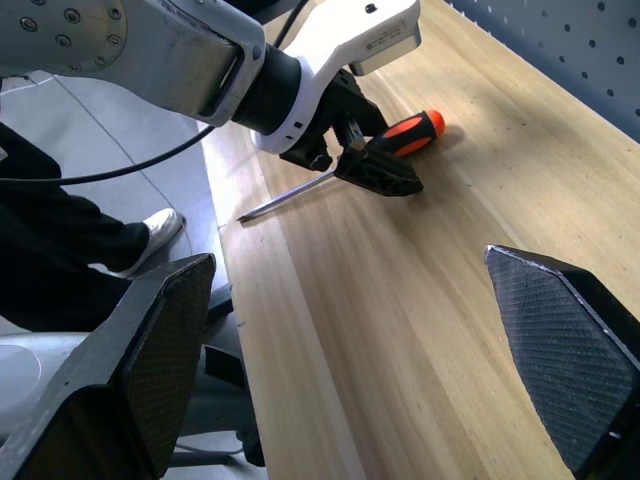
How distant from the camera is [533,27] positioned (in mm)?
306

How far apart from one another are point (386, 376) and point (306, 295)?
7.6cm

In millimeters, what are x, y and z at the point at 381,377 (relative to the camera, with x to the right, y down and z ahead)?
(37, 77, 221)

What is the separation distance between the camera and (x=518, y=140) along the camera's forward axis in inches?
10.56

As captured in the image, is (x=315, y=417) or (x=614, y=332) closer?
(x=614, y=332)

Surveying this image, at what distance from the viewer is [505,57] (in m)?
0.32

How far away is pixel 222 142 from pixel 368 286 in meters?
0.22

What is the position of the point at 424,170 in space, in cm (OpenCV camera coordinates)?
(7.9, -5.0, 28.5)

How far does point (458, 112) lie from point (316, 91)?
13.2cm

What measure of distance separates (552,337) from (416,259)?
0.18 meters

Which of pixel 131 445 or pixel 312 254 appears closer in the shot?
pixel 131 445

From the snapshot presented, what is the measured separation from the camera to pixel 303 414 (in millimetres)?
228

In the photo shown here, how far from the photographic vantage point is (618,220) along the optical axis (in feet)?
0.71

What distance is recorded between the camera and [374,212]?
28.2 centimetres

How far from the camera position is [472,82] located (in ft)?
1.03

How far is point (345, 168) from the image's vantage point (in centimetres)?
25.0

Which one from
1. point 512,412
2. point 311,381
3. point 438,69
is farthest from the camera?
point 438,69

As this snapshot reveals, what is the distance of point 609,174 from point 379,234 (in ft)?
0.46

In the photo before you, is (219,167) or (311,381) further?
(219,167)

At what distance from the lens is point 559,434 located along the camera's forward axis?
73 millimetres

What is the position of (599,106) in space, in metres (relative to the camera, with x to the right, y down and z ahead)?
(0.198, -0.093, 0.273)

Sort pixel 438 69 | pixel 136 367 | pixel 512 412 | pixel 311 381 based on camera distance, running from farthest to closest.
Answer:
1. pixel 438 69
2. pixel 311 381
3. pixel 512 412
4. pixel 136 367

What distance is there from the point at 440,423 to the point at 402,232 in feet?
0.39
